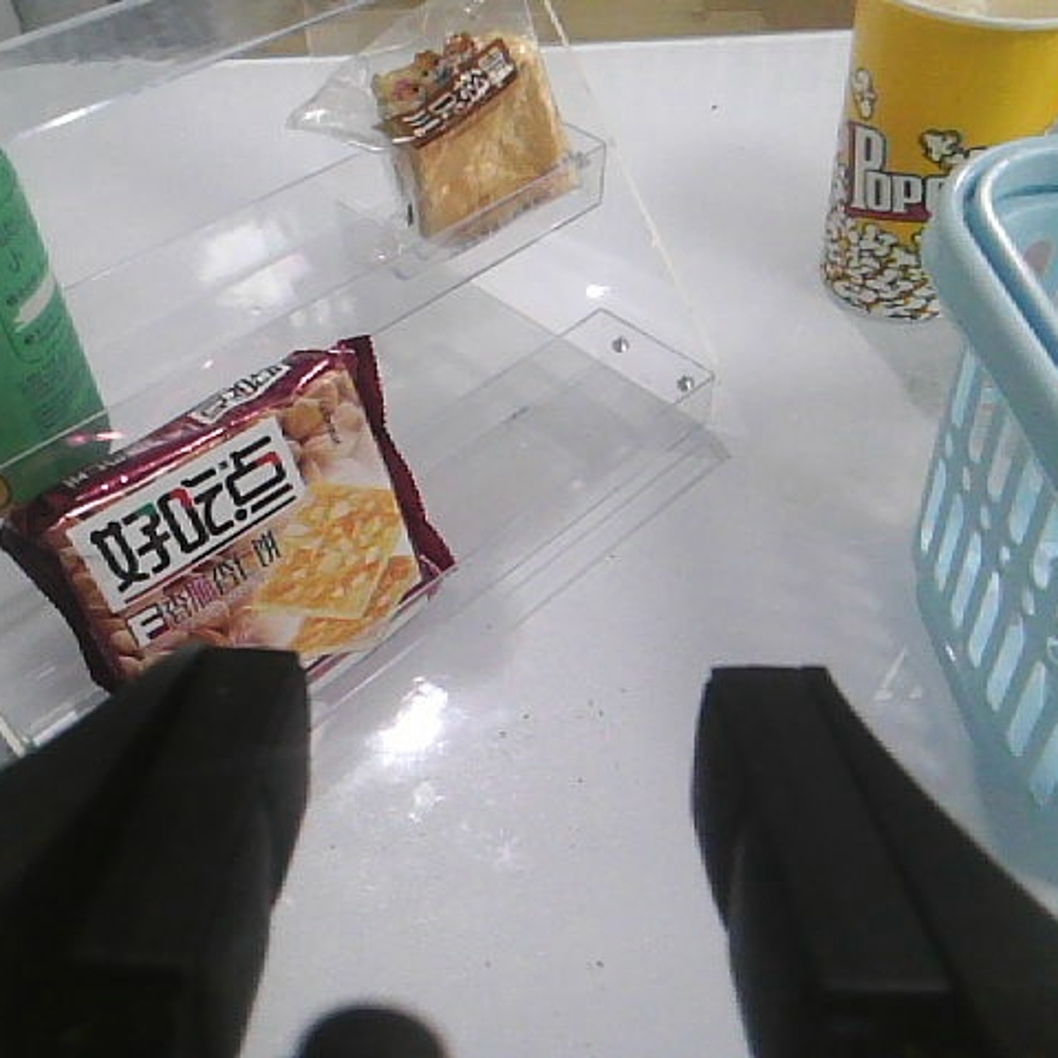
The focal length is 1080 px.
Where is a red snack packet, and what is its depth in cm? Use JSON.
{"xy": [263, 523], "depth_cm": 39.2}
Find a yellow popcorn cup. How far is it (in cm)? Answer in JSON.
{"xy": [953, 78], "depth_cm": 49.9}
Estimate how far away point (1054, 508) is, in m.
0.336
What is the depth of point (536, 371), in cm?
59.0
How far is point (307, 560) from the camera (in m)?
0.410
